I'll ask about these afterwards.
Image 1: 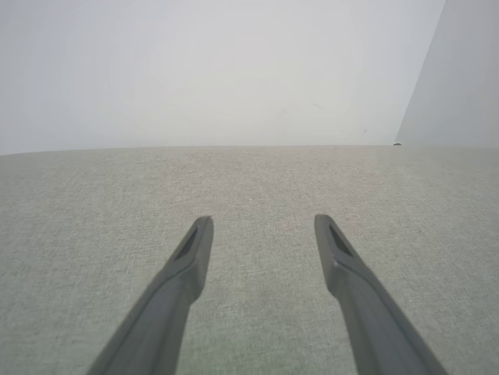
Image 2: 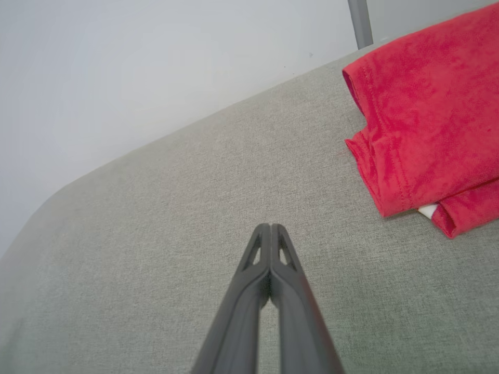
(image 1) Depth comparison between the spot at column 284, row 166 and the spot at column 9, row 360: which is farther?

the spot at column 284, row 166

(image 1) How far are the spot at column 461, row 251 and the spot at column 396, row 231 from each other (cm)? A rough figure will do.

about 6 cm

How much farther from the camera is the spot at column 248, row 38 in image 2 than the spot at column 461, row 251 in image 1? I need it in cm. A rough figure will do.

35 cm

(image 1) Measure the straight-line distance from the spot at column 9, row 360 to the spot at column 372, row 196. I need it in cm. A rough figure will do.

about 33 cm

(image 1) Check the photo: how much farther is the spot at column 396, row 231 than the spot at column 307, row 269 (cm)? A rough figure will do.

about 3 cm

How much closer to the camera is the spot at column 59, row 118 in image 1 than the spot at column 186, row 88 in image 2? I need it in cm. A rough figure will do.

14 cm

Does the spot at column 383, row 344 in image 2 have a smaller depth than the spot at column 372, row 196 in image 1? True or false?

true

